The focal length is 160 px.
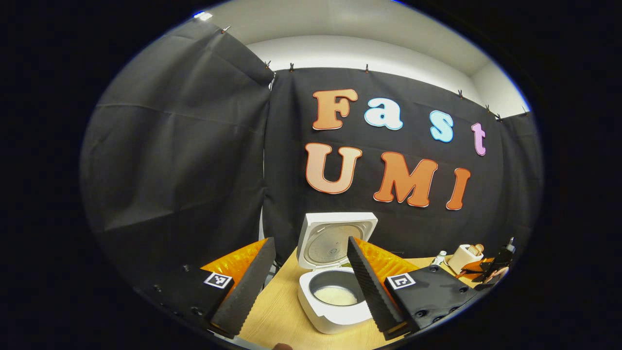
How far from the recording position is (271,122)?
0.954 metres

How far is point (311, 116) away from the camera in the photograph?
903 mm

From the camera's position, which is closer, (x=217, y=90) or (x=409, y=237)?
(x=217, y=90)

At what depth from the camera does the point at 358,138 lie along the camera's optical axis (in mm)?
833

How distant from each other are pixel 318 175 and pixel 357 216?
1.692 ft

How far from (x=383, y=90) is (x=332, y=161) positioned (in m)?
0.639

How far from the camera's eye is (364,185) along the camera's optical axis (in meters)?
0.829

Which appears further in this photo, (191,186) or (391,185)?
(391,185)

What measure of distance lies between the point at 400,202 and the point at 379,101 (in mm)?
698

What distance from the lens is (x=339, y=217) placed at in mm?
392

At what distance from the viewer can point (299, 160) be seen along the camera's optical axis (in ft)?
3.135

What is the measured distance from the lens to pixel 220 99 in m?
0.562

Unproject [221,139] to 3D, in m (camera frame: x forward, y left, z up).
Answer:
(0.621, 0.413, 0.192)

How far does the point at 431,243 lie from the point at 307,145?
1.106 metres

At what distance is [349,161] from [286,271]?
721 mm

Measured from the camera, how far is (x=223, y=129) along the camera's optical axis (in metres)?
0.622

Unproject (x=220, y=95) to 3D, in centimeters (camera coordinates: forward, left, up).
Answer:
(55.4, 42.8, 43.6)

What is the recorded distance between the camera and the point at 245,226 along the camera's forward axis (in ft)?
2.682

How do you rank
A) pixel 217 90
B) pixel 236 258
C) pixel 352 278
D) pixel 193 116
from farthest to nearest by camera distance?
pixel 217 90 > pixel 193 116 > pixel 352 278 > pixel 236 258

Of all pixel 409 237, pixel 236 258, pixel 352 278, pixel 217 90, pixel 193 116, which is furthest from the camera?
pixel 409 237

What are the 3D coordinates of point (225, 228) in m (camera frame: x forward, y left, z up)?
(0.660, 0.429, -0.298)

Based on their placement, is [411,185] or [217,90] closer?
[217,90]

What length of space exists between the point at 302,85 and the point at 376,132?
62.3 cm
